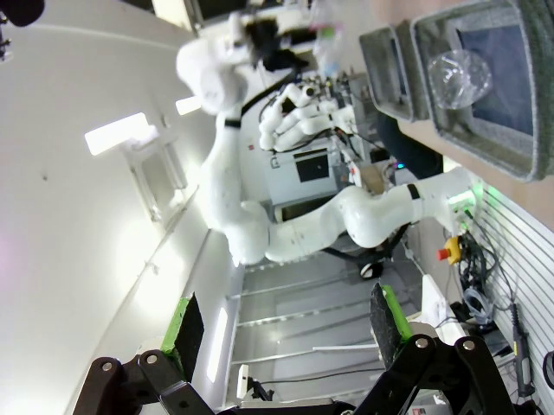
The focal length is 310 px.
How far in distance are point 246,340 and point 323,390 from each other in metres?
1.200

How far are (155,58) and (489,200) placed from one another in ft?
13.288

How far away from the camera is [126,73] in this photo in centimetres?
277.9

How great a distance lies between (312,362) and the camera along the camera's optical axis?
3.339m

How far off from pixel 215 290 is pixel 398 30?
3.473 metres

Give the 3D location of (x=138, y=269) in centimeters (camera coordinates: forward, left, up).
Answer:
(234.4, 107.9, -43.6)

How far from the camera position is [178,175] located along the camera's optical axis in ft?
11.510

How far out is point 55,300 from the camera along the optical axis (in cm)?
145.6

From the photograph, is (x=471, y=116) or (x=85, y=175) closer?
(x=471, y=116)

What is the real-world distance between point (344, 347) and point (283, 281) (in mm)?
1402

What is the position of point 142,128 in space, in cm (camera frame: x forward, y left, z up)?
(290.8, 132.3, 86.7)

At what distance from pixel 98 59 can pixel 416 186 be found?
9.219 feet

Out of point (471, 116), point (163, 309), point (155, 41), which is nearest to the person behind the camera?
point (471, 116)

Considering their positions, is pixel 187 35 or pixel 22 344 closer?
pixel 22 344

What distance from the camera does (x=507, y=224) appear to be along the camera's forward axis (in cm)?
63.8

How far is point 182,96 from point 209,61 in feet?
13.191

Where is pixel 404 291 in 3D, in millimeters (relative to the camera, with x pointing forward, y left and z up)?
(3770, -1686, -997)

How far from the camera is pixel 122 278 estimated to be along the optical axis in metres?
2.111

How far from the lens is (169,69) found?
154.14 inches

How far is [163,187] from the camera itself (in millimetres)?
3076

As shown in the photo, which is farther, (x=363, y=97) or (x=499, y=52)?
(x=363, y=97)

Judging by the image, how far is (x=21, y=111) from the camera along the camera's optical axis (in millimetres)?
1406

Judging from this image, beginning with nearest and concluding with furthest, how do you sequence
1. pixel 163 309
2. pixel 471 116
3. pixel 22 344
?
pixel 471 116 → pixel 22 344 → pixel 163 309
